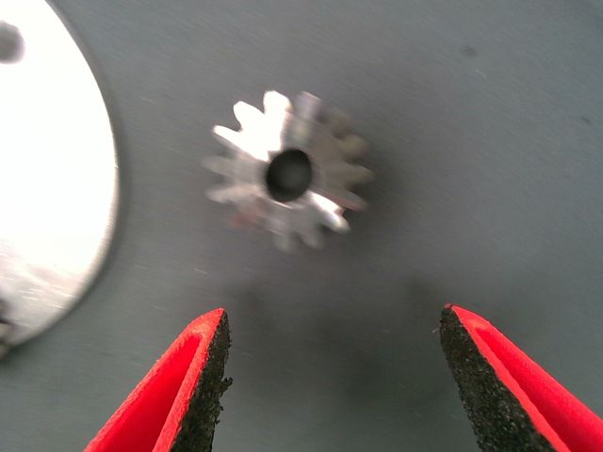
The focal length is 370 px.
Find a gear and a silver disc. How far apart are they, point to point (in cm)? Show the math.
Gear: at (289, 171), depth: about 10.8 cm
Silver disc: at (57, 148), depth: about 10.5 cm
Offset in the image plane: about 6.8 cm
Depth offset = 10.8 - 10.5 = 0.3 cm
Distance = sqrt(offset in the image plane^2 + depth offset^2) = sqrt(6.8^2 + 0.3^2) = 6.8 cm
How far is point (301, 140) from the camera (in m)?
0.11
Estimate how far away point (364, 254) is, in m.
0.13
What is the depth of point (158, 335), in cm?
13.2
